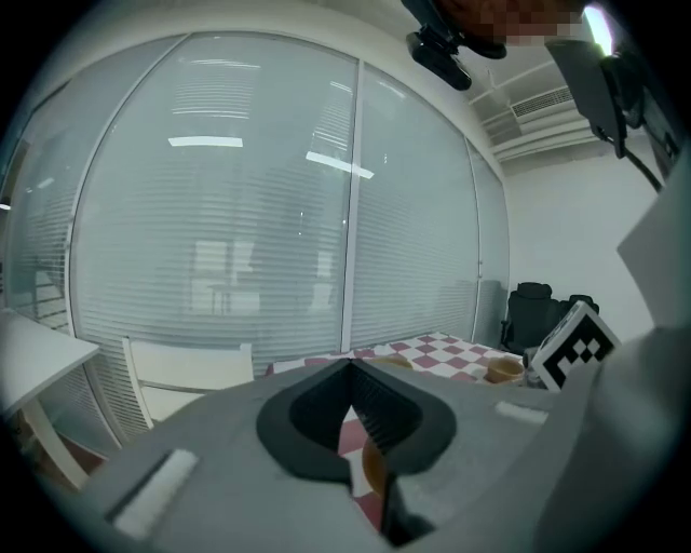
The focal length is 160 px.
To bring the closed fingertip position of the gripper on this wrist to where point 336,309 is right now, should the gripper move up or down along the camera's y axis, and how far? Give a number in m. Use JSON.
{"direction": "down", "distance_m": 0.056}

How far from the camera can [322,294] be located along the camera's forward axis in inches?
20.46

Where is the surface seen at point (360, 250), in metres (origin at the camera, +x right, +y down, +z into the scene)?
(0.045, -0.097, 0.577)

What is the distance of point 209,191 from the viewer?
1.151 ft

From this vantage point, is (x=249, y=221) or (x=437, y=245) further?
(x=437, y=245)

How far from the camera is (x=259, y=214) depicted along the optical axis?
0.42 meters

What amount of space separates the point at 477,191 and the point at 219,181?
1602mm

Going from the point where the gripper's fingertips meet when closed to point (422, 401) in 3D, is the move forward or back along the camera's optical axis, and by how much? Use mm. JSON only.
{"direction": "back", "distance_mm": 53}

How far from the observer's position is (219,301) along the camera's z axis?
38.4 centimetres

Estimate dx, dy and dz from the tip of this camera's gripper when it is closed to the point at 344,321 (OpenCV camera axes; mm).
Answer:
(-17, 95, 426)

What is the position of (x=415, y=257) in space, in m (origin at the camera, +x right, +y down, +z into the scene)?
(0.303, -0.088, 0.698)

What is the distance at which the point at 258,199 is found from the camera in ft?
1.37

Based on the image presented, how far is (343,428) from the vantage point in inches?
8.73

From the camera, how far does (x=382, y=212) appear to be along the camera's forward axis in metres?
0.61

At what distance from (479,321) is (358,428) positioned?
133.0 cm

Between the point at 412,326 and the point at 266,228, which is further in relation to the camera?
the point at 412,326

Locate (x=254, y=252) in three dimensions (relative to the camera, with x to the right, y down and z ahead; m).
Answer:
(-0.265, -0.071, 0.424)

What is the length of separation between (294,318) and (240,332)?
0.545ft

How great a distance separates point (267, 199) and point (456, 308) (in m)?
1.09

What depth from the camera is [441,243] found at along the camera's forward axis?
0.78 m

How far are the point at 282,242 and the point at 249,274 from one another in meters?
0.13

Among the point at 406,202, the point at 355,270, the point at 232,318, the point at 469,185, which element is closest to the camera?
the point at 232,318

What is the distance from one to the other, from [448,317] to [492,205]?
126.4 cm

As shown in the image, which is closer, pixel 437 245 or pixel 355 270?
pixel 355 270

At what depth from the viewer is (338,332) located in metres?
0.55

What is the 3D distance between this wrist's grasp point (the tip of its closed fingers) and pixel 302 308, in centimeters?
41.3

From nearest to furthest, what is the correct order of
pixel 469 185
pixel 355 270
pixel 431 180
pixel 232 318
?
pixel 232 318
pixel 355 270
pixel 431 180
pixel 469 185
